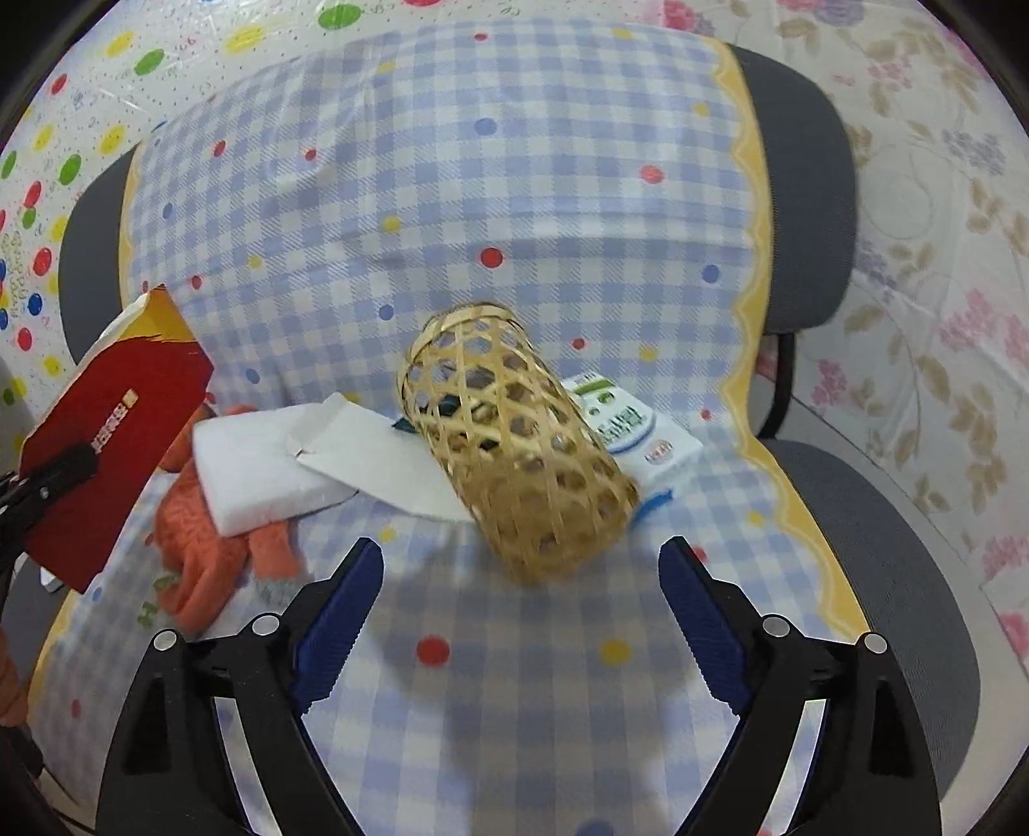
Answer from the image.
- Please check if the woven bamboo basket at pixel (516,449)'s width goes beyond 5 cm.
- Yes.
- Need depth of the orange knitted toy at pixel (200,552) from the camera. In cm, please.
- About 16.0 cm.
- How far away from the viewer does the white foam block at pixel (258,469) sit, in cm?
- About 19.5 cm.
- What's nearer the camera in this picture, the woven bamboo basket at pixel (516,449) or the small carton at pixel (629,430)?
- The woven bamboo basket.
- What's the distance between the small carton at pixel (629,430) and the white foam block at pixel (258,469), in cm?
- About 22.9 cm.
